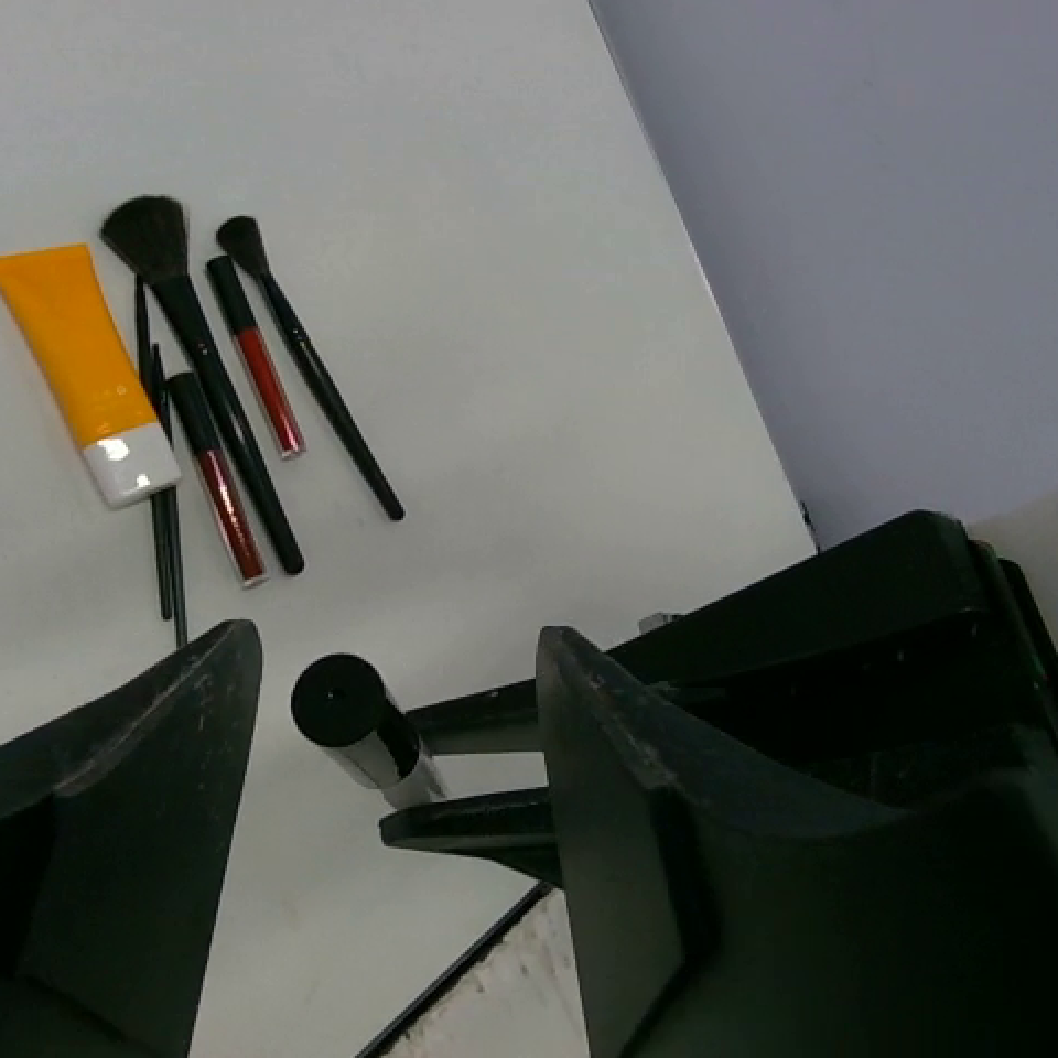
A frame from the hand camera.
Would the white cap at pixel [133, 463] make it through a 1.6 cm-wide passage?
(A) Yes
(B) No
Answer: B
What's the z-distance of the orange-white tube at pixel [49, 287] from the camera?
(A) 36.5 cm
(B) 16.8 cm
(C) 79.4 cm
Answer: A
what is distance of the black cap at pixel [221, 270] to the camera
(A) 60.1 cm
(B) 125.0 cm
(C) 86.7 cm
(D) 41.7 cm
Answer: D
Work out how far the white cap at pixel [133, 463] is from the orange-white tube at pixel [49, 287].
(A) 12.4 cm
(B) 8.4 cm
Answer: B
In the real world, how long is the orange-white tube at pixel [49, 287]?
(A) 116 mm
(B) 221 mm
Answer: A
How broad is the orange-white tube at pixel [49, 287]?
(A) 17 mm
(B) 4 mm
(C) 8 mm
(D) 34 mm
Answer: D
